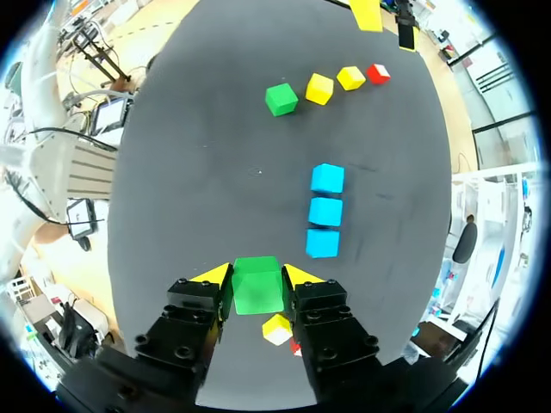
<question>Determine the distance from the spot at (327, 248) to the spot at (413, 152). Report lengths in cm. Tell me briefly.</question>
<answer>The estimated distance from the spot at (413, 152) to the spot at (327, 248) is 25.4 centimeters.</answer>
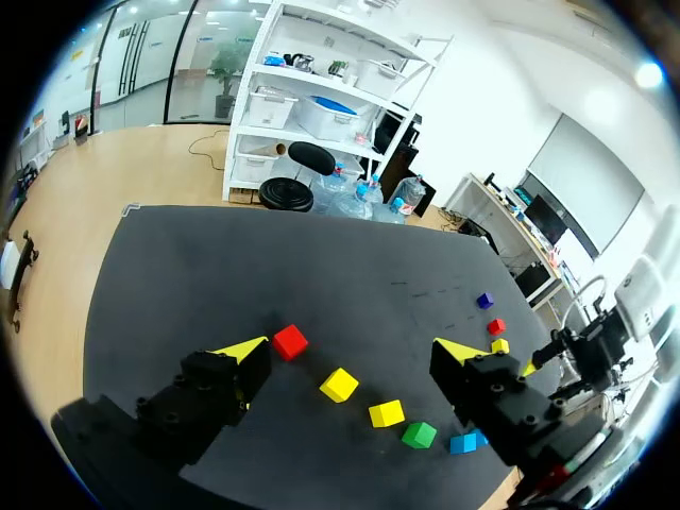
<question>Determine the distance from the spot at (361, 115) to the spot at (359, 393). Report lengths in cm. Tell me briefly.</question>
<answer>The estimated distance from the spot at (359, 393) to the spot at (361, 115) is 204.5 centimeters.</answer>
